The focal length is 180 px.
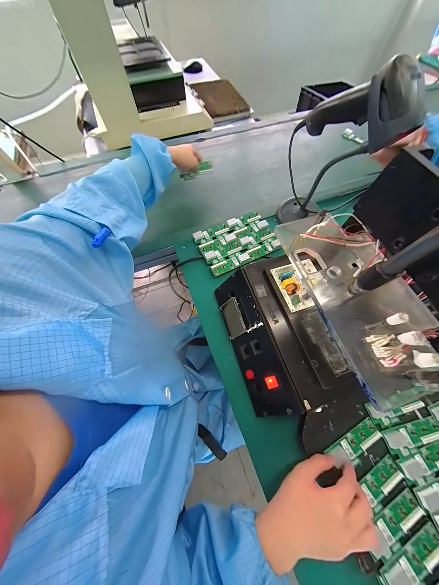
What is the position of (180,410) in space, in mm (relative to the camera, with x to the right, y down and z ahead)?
(-65, 199, 312)

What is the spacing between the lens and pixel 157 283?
1.01 meters

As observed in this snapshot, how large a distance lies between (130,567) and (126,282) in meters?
0.34

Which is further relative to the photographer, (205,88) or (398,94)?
(205,88)

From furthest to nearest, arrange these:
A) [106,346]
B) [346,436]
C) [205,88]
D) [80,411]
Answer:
[205,88] > [346,436] > [106,346] > [80,411]

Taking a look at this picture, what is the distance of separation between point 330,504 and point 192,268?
0.45 metres

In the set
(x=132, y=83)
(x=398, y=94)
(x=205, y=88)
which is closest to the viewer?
(x=398, y=94)

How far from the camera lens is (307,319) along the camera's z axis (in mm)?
318

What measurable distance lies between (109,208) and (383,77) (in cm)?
43.6

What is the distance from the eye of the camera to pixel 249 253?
46.6 cm

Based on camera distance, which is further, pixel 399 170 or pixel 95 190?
pixel 95 190

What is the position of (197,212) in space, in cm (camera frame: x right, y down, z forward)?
(-6.5, -24.0, 55.0)

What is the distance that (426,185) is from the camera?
19.2 cm

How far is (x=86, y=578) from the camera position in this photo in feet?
0.39

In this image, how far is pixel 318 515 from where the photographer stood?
228 mm

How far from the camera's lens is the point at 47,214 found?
0.24 metres

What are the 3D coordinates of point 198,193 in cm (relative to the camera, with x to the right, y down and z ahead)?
(-6.5, -31.2, 58.0)

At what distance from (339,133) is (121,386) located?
107.5 centimetres

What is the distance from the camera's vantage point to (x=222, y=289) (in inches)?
15.93

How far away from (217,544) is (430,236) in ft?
1.38

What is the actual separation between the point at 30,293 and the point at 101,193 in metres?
0.22

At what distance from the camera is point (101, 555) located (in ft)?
0.42
